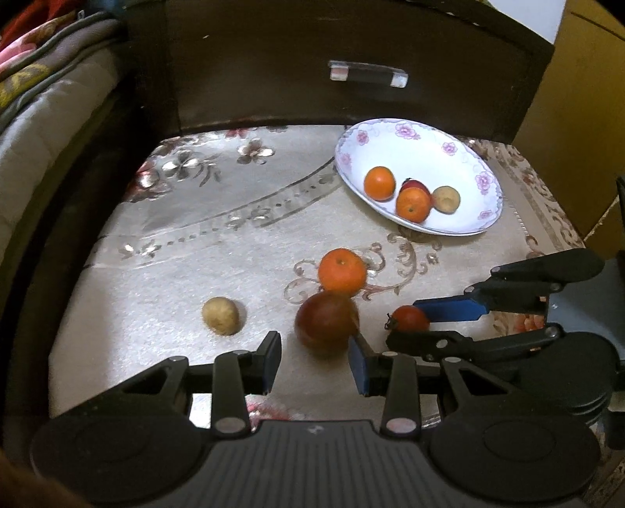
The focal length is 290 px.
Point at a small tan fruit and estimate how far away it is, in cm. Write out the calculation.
Position in the image: (220, 315)
Opposite edges: (217, 296), (226, 336)
Size in the image = sqrt((226 - 217)^2 + (336 - 296)^2) = 41 px
Real size ≈ 2.7 cm
Depth = focal length * real size / size in the image = 290 * 2.7 / 41 = 19.1 cm
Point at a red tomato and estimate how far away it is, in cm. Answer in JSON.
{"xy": [408, 319], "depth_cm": 18.2}
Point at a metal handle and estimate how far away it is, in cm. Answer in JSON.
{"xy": [367, 74], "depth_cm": 26.3}
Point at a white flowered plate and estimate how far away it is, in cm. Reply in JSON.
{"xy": [410, 156], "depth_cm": 30.8}
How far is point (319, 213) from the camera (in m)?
0.261
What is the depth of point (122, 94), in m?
0.251
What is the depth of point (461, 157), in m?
0.297
